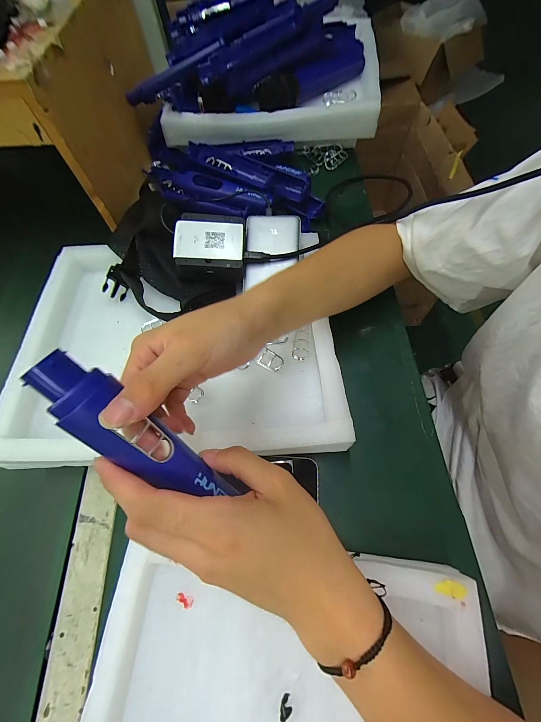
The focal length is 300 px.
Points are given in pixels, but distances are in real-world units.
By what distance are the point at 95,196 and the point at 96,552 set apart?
0.442 meters

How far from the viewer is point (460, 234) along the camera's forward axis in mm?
281

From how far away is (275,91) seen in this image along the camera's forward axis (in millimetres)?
509

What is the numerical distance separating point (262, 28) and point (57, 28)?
11.57 inches

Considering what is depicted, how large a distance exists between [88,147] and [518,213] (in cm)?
50.8

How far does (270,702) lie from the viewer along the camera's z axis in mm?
229

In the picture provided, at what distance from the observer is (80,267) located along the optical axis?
413mm

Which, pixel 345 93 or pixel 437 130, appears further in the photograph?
pixel 437 130

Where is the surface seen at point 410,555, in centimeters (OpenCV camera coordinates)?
(13.1, 18.1, 27.7)

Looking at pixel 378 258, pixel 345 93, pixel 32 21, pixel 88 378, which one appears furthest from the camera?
pixel 345 93

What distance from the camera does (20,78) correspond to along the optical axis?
306 millimetres

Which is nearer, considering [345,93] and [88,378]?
[88,378]

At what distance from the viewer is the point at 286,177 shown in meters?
0.463

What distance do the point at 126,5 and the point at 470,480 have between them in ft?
3.200

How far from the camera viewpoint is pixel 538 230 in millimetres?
240

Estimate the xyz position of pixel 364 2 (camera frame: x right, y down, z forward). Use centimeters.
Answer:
(56.7, -216.3, 179.1)

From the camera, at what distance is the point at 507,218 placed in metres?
0.254

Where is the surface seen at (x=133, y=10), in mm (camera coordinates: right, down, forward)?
(-252, -642, 545)

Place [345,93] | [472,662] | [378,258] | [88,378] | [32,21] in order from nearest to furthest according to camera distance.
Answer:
[88,378]
[472,662]
[378,258]
[32,21]
[345,93]

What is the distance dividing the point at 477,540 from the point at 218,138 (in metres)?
0.748

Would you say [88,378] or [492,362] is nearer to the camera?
[88,378]

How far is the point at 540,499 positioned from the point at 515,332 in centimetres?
17.0

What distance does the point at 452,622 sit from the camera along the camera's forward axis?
0.232 m
